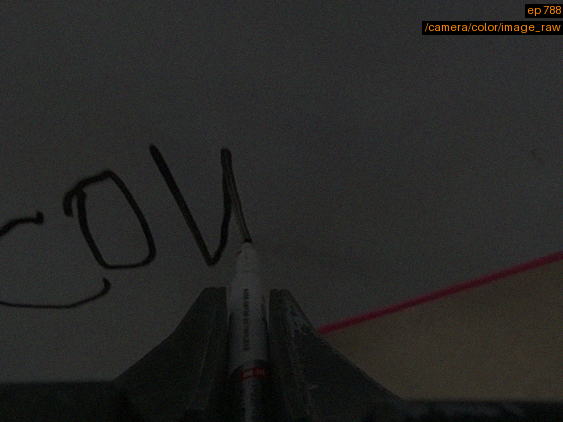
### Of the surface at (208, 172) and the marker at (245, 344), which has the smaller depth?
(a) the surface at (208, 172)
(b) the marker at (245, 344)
(b)

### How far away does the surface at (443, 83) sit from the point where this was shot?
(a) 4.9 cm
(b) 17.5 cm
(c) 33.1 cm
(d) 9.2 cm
(b)

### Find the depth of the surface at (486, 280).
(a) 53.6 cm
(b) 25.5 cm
(b)

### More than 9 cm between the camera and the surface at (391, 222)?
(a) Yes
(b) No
(a)

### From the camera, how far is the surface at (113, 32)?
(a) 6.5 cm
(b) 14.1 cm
(b)

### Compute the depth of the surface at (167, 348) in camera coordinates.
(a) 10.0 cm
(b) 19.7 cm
(a)

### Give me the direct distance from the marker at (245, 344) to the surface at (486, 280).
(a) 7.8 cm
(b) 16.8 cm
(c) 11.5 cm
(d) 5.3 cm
(b)

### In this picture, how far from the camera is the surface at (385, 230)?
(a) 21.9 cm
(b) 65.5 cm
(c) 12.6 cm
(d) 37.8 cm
(a)

